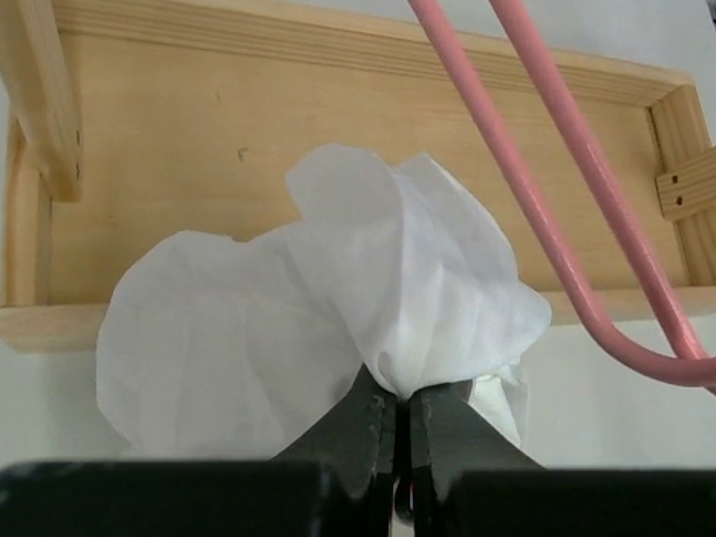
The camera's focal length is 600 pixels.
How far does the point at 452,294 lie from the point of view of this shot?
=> 129 millimeters
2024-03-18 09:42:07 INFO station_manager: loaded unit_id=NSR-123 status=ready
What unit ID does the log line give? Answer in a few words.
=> NSR-123
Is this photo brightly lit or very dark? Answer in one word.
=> Bright
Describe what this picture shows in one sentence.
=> A black gripper pinches a piece of thin white fabric above a light wooden structure, with two joined pink rods on the right.
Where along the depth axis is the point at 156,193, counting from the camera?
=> 420 millimeters
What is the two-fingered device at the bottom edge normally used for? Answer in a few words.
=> Grasping and holding objects
